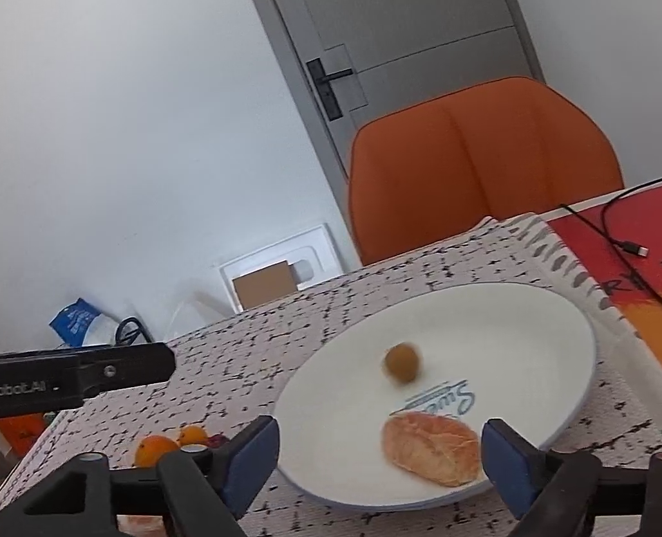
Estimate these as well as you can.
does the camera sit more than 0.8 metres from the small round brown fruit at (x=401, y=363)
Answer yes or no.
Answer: no
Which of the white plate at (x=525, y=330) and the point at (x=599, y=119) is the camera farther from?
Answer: point at (x=599, y=119)
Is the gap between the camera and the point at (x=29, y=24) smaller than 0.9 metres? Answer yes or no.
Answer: no
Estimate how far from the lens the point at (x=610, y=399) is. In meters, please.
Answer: 0.23
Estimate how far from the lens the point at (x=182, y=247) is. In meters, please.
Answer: 1.92
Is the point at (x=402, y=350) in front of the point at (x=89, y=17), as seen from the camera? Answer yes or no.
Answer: yes
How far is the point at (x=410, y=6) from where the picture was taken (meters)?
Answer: 1.53
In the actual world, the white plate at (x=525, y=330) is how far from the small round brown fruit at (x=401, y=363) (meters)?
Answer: 0.09
